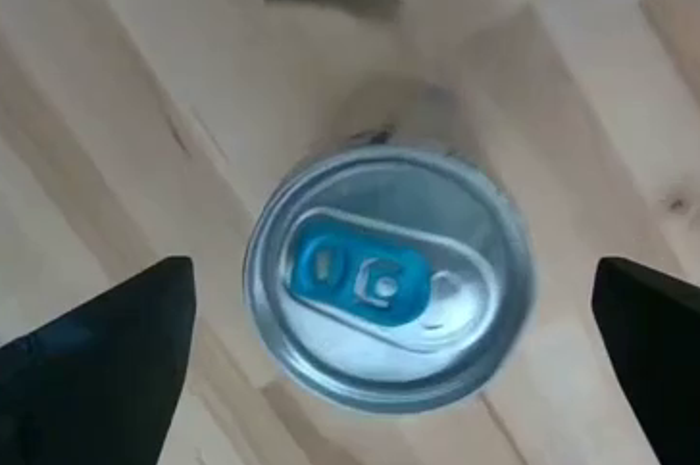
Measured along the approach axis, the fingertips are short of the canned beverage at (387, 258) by 6 millimetres.
